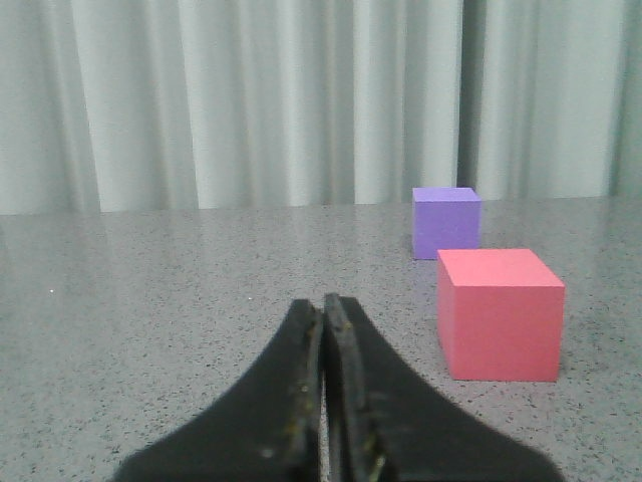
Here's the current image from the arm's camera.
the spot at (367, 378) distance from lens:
8.0cm
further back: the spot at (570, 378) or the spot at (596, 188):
the spot at (596, 188)
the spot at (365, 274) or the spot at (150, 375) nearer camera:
the spot at (150, 375)
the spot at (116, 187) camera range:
71.4cm
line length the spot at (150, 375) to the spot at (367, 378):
26.9cm
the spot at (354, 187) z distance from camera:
72.4cm
